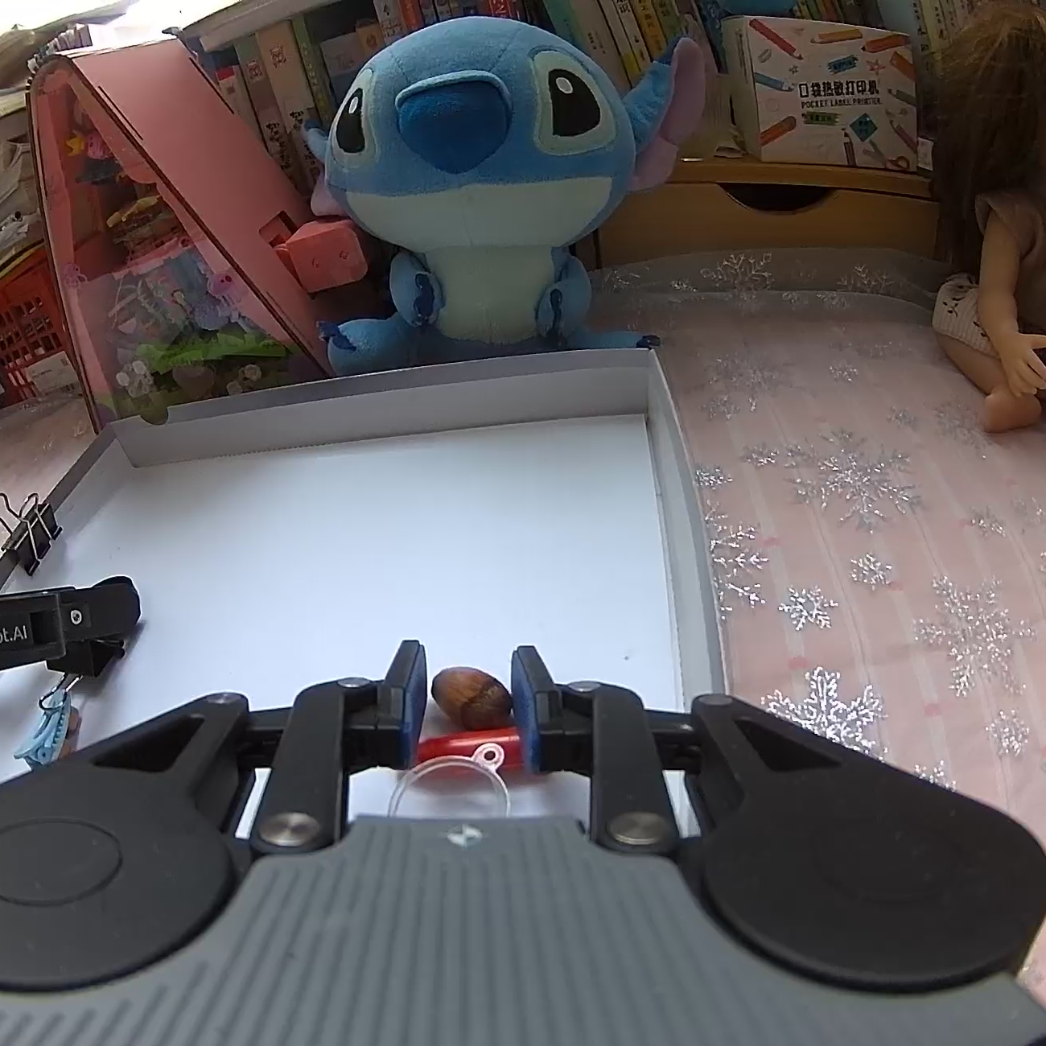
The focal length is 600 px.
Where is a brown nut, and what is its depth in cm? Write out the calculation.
Pixel: (475, 702)
Edge pixels: (471, 668), (471, 730)
Span in the image = 730 - 668 = 62 px
True span ≈ 1.8 cm
Distance = focal length × true span / span in the image = 600 × 1.8 / 62 = 17.4 cm
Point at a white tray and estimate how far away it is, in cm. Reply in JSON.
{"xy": [489, 506], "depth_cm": 23.5}
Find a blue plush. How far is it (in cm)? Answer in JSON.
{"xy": [480, 146], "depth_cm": 21.1}
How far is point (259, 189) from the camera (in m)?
0.294
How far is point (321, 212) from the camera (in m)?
0.298
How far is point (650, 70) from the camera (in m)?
0.246
